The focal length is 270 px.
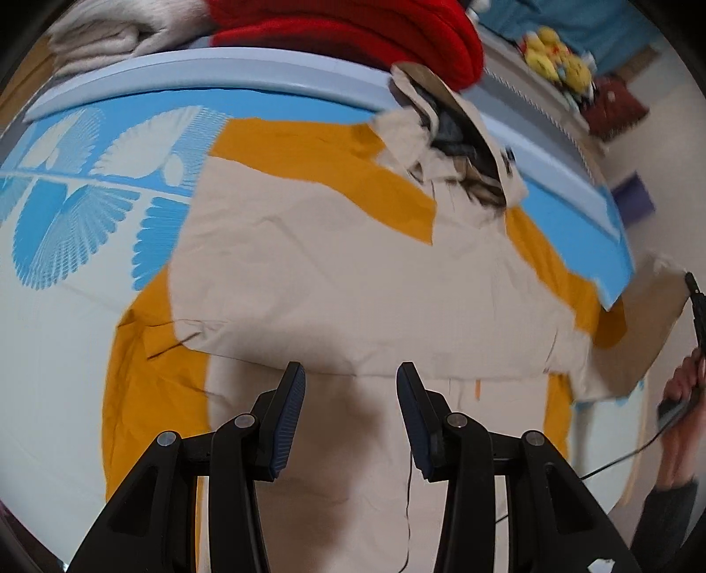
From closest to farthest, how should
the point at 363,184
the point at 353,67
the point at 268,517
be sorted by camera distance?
1. the point at 268,517
2. the point at 363,184
3. the point at 353,67

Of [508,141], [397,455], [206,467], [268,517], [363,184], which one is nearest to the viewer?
[206,467]

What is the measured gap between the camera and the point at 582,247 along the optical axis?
0.478 m

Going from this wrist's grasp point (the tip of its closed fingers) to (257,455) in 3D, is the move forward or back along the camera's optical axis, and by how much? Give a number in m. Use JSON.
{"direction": "back", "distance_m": 0.065}

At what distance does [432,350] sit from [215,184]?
28.0cm

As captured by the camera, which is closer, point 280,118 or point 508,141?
point 280,118

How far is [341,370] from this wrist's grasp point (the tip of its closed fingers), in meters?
0.111

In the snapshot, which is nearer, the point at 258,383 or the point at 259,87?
the point at 258,383

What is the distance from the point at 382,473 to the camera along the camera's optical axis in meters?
0.217

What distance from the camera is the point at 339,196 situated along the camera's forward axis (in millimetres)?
272

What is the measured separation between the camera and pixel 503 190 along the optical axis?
315 mm

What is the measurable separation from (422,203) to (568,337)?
13.10 inches

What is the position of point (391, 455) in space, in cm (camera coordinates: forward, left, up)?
(22.5, -3.7, -14.8)

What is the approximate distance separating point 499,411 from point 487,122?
0.577 metres

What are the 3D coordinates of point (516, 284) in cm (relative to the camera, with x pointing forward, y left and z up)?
(34.3, -23.6, 2.1)

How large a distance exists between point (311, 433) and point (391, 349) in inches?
4.27

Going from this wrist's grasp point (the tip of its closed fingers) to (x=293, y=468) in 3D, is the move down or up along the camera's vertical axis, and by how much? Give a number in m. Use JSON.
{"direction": "down", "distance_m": 0.108}

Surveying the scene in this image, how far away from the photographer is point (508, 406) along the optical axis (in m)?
0.280

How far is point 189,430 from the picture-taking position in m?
0.180

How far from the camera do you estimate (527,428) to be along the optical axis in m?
0.281

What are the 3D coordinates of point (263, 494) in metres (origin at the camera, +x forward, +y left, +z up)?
(0.179, 0.076, -0.167)

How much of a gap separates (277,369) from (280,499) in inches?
4.66

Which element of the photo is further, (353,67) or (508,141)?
(508,141)

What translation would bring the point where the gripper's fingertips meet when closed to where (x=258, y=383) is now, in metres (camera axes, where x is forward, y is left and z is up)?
(0.079, 0.077, -0.035)

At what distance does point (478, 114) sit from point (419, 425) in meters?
0.585

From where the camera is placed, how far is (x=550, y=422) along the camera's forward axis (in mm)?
297

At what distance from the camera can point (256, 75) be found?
0.308 metres
